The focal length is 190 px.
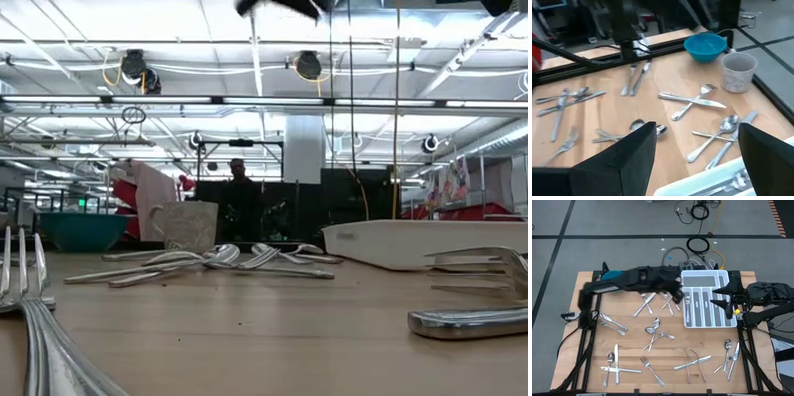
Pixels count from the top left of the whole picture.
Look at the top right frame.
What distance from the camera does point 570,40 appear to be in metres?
2.768

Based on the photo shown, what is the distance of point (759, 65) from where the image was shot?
203.8cm

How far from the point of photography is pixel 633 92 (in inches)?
25.69

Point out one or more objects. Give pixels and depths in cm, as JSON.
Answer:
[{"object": "blue bowl", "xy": [705, 46], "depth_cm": 74.5}, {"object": "cup", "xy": [737, 72], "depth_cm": 52.2}]

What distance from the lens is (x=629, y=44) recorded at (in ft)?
2.417

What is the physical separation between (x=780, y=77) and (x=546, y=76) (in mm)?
1979

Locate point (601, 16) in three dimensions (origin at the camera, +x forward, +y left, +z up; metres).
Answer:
(2.703, 0.837, 1.123)

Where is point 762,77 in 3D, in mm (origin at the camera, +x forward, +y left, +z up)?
(1888, -1023, 204)

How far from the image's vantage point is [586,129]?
0.568 metres

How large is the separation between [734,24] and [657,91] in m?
2.470

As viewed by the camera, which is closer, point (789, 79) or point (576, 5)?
point (789, 79)

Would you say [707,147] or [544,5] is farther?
[544,5]

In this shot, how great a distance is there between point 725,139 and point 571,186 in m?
0.484

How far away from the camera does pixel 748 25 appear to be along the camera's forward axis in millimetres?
2706

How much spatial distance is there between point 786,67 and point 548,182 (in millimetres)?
2370

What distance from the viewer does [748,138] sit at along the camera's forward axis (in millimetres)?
90

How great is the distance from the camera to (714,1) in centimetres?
232.5

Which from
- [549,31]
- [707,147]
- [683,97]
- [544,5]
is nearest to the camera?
[707,147]
